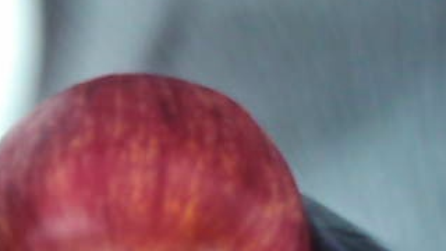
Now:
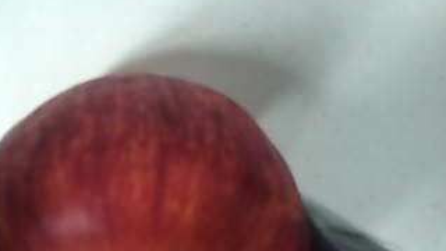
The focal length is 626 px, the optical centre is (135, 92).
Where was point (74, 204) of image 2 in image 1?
moved
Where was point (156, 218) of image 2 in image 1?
moved
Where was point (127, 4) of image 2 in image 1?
out of view
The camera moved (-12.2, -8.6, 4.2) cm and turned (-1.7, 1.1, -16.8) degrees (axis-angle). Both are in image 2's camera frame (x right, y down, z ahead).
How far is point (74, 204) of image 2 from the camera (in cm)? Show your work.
Same point in image 1: it moved, so can't triangulate
Depth: about 9.4 cm
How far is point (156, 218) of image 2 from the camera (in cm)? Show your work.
Same point in image 1: it moved, so can't triangulate
Depth: about 9.4 cm
